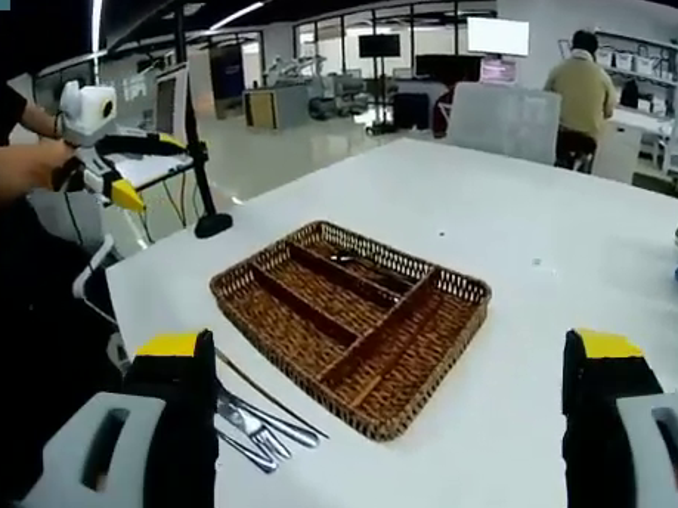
(1) Is it the surface at (615, 239) or the surface at (464, 142) that's farther from the camera?
Solution: the surface at (464, 142)
(2) Estimate the real-world distance between the surface at (591, 381) and the surface at (615, 239). Report lengths in cm.
Solution: 69.0cm
(3) Estimate the distance between the camera and the surface at (627, 241). Report lengths in cm.
Solution: 47.8cm
(4) What's the range from the camera to the surface at (619, 319) in cm?
Solution: 32.9cm
